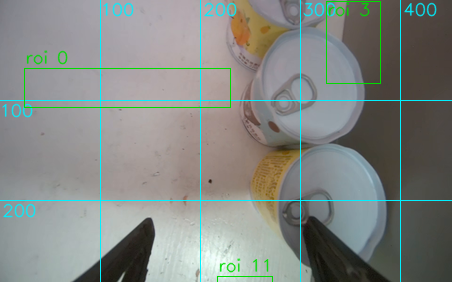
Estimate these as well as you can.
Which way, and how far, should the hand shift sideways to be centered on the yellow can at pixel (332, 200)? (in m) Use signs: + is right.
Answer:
+0.070
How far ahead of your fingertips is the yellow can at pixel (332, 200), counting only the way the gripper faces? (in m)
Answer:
0.013
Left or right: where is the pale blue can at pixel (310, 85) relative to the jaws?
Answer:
right
